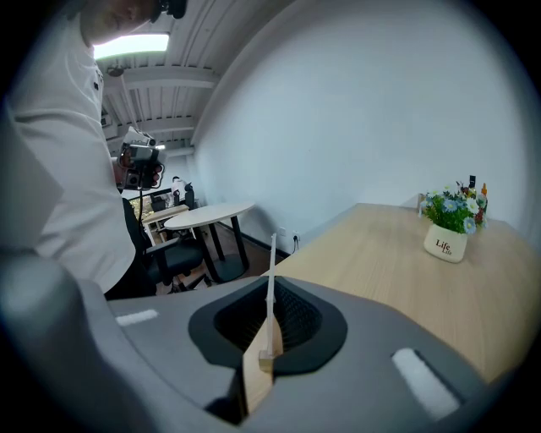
Of the two, point x=366, y=282 and point x=363, y=256, the one nearest the camera is point x=366, y=282.
In the real scene, point x=230, y=178 and point x=366, y=282 are separated by 2.20 m, point to point.
Out of point x=279, y=172 and point x=171, y=120, closest to the camera is point x=279, y=172.
From the viewpoint of this photo, point x=230, y=178 is 2.07 m away.
Of point x=287, y=250 and point x=346, y=115, the one in front from the camera's view is point x=346, y=115.
The Euclidean distance from point x=346, y=115 to point x=279, y=172 measures 0.75 m.
